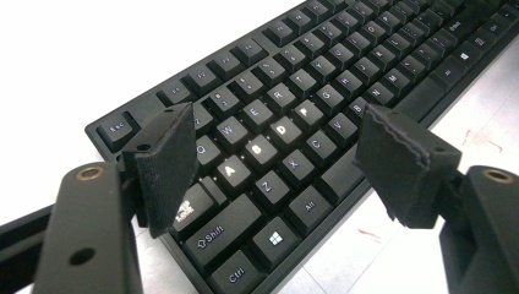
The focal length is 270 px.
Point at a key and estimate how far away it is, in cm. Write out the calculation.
Location: (309, 210)
Endpoints: (294, 223), (321, 197)
Size in pixels = sqrt((321 - 294)^2 + (223 - 197)^2) = 37 px
Physical size: about 1.9 cm
Depth = focal length * physical size / size in pixels = 270 * 1.9 / 37 = 13.9 cm
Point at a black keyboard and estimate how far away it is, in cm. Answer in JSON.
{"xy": [279, 91], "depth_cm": 16.0}
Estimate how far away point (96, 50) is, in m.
0.19
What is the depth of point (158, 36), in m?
0.20
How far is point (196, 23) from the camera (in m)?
0.21
